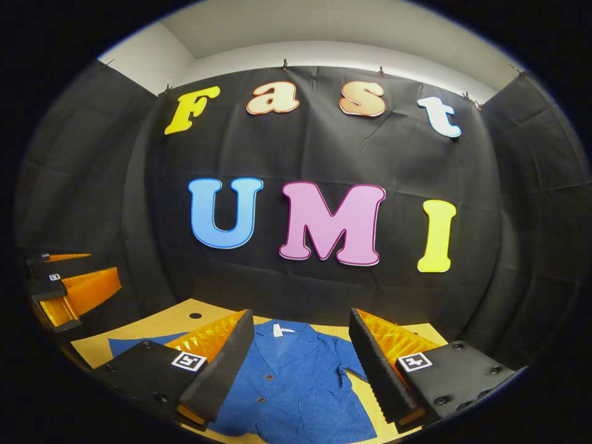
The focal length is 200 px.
distance from camera to the spot at pixel (280, 178)?
[a] 1178 mm
[b] 692 mm
[b] 692 mm
I'd like to know which is nearer the camera: the spot at pixel (317, 375) or the spot at pixel (293, 335).
[a] the spot at pixel (317, 375)
[b] the spot at pixel (293, 335)
[a] the spot at pixel (317, 375)
Estimate the distance that separates the spot at pixel (250, 227) and the spot at pixel (261, 193).
[a] 41 mm
[b] 144 mm
[c] 77 mm
[b] 144 mm
depth of the spot at pixel (250, 227)
[a] 1243 mm
[b] 227 mm
[c] 400 mm
[d] 705 mm
[d] 705 mm
What's the distance from my viewpoint to the spot at pixel (386, 207)?
[a] 134 mm
[b] 290 mm
[c] 628 mm
[c] 628 mm
